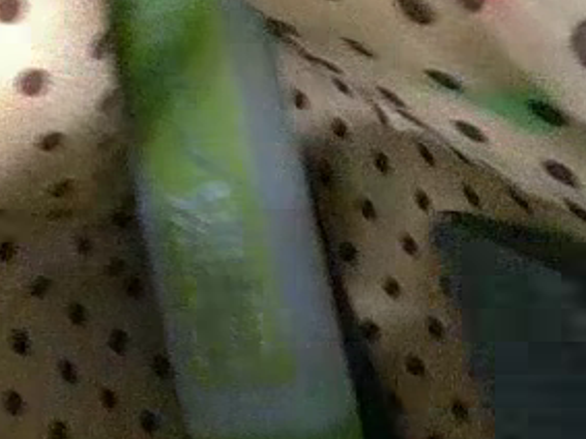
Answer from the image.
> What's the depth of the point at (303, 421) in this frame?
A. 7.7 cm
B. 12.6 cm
B.
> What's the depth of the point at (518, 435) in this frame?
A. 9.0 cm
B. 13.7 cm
A.
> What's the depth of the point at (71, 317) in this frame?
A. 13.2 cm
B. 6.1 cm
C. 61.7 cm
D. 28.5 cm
A.
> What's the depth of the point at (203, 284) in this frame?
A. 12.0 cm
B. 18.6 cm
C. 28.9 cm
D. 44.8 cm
A.
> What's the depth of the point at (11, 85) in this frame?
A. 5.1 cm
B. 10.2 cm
B.
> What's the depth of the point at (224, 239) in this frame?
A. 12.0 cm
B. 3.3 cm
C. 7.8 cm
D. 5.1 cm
A.
